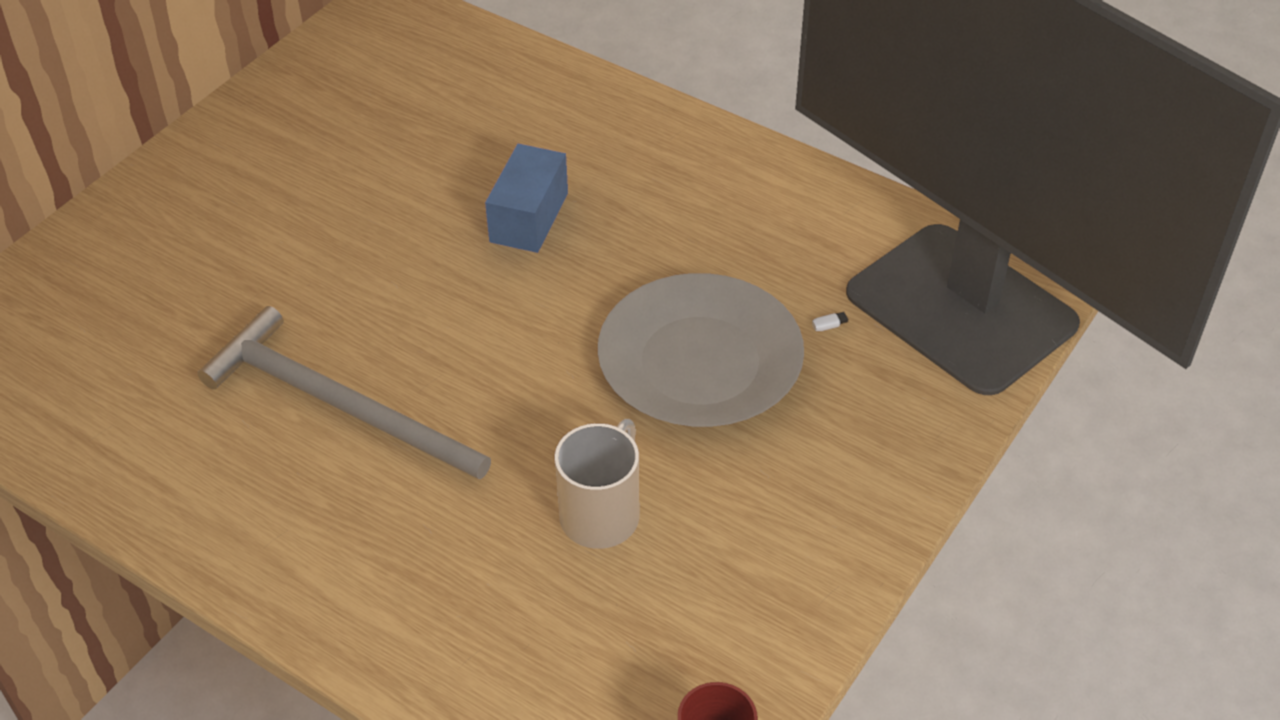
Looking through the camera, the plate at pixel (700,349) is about 1.76 m away.
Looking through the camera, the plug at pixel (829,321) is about 1.77 m away.
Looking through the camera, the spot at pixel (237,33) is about 2.05 m away.
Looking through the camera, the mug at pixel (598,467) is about 1.62 m away.
